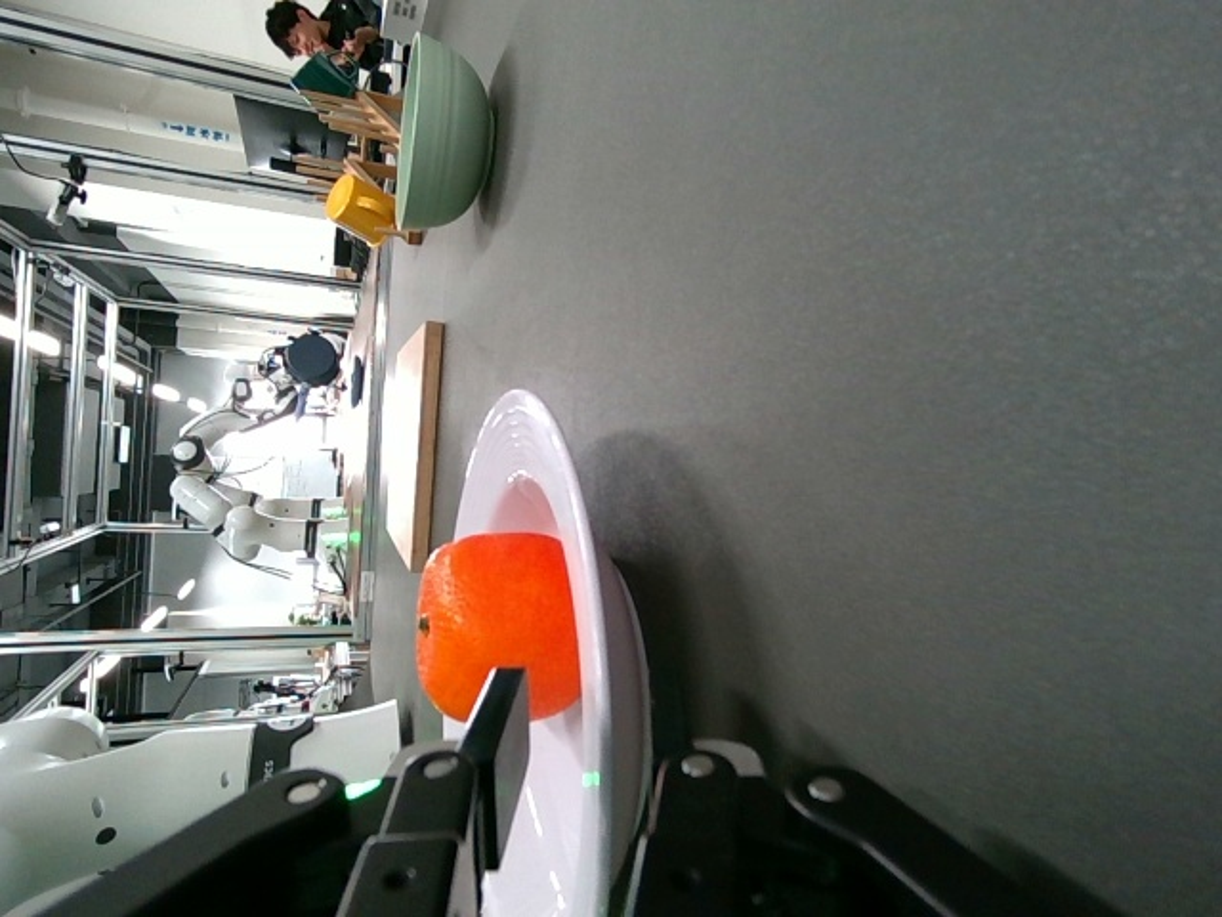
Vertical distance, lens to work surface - 9.6 centimeters
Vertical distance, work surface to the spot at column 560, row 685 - 2.5 centimeters
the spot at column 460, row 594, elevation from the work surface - 5.5 centimeters
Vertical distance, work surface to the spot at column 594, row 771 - 4.2 centimeters
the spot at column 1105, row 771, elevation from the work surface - 0.0 centimeters
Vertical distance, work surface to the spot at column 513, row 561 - 3.8 centimeters
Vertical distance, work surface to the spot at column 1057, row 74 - 0.0 centimeters
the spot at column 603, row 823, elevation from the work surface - 4.1 centimeters
